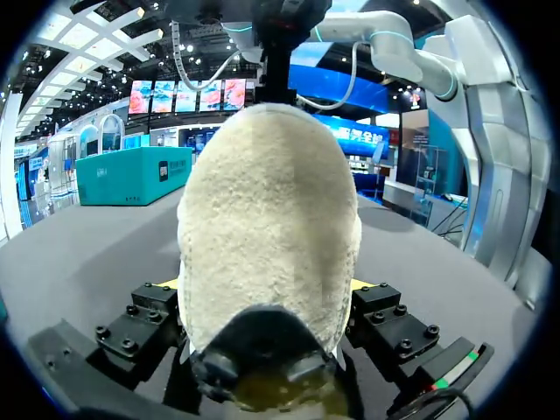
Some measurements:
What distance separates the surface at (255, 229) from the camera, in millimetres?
Measured from the camera, the surface at (255, 229) is 57 millimetres away.
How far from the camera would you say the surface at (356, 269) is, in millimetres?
Measured from the camera, the surface at (356, 269) is 180 millimetres away.
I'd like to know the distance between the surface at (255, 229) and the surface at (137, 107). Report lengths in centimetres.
The surface at (255, 229) and the surface at (137, 107) sit about 610.6 centimetres from each other.
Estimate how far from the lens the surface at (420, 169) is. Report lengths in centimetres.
From the lens, the surface at (420, 169) is about 177.0 centimetres away.
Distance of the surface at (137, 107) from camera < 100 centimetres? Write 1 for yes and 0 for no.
0
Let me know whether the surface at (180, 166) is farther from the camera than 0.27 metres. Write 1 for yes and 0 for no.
1
